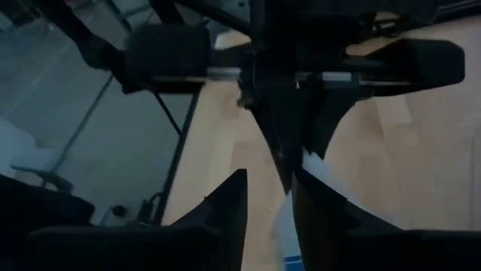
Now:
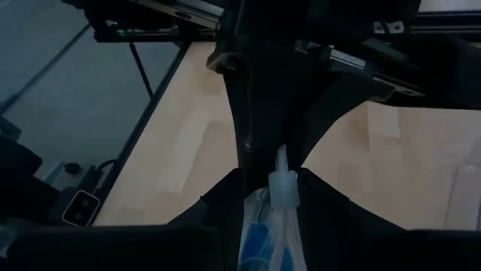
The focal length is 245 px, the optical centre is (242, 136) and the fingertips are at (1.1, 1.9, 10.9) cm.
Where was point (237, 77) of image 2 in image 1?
[260, 109]
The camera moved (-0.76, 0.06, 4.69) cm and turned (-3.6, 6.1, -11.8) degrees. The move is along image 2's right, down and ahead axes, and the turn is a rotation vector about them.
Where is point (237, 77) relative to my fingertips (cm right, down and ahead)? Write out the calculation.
Same point in image 1: (260, 109)
Lens distortion: small
With the camera's turn undone = (260, 109) rotated by (3.6, -6.1, 11.8) degrees = (241, 95)
Shift in y = 95 - 77 = 18 px
Pixels from centre = 95 - 136 = -41 px
Depth = (focal length * move down - pixels from centre * move ahead) / shift = (245 * 0.06 - (-41) * 4.69) / 18 = (14.7 - (-192.29)) / 18 = 206.99 / 18 = 11.5 cm
Right of the camera = (x - centre x) * depth / focal length = (237 - 242) * 11.5 / 245 = -0.2 cm
Down from the camera = (y - centre y) * depth / focal length = (77 - 136) * 11.5 / 245 = -2.8 cm
From the fingertips = (right, down, depth) - fingertips = (-0.2, -2.8, 11.5) - (1.1, 1.9, 10.9) = (-1.3, -4.7, 0.6) cm
Is that point where the fingertips would close? no
